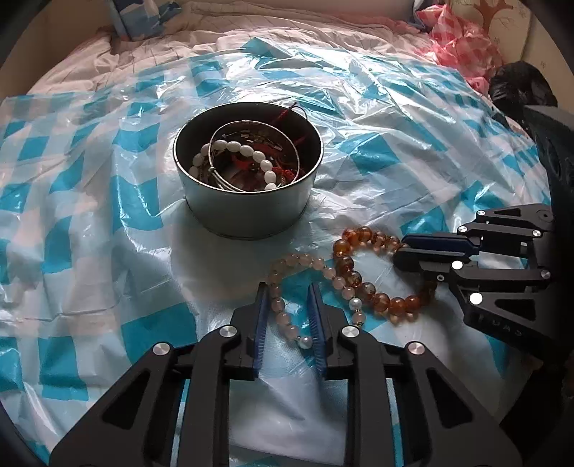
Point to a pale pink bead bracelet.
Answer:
(323, 268)

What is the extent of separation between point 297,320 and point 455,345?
0.109 metres

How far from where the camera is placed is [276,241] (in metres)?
0.146

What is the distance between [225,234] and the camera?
14.0 centimetres

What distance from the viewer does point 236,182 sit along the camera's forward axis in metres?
0.148

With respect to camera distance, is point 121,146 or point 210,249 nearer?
point 210,249

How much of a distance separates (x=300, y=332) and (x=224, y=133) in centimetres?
14.2

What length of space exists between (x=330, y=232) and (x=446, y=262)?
8.2cm

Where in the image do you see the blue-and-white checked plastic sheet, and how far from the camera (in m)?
(394,151), 0.196 m

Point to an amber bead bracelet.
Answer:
(362, 247)

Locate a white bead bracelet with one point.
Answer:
(250, 154)

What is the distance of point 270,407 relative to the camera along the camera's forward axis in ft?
0.242

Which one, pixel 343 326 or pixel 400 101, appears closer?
pixel 343 326

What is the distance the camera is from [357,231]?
15.1cm

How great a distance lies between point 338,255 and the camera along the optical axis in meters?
0.139

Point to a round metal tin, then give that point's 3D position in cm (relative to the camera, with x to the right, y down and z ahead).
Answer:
[248, 212], at (-2.0, -1.2, 12.0)

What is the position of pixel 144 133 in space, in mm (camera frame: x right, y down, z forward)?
(-156, -113, 190)

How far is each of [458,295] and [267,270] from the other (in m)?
0.114

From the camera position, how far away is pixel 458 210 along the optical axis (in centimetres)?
17.6

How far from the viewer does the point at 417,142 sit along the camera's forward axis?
0.666 ft

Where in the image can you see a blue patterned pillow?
(140, 18)

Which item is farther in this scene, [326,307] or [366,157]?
[366,157]

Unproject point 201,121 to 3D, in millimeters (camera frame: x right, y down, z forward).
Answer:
(-62, -83, 138)
